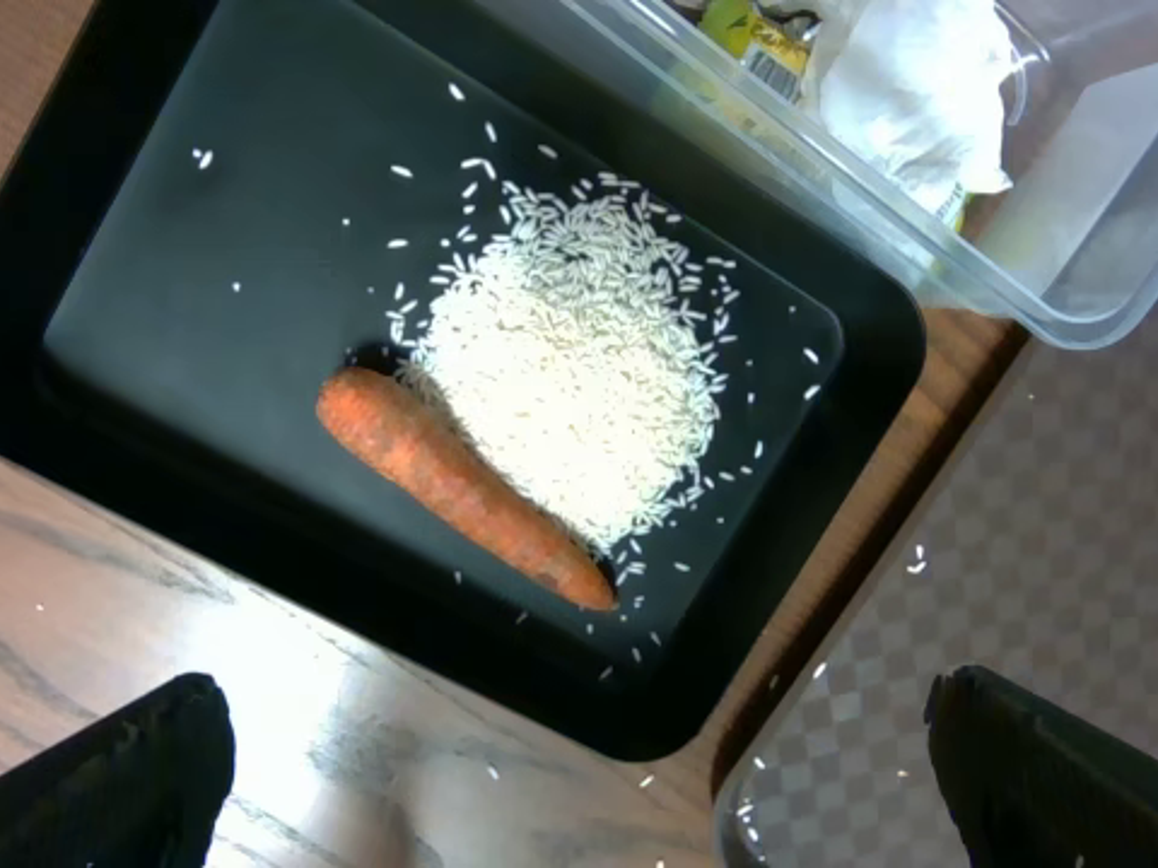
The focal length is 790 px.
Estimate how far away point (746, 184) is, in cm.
25.2
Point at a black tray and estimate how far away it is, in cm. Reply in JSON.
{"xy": [138, 341], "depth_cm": 26.7}
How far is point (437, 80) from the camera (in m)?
0.27
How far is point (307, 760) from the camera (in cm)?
29.8
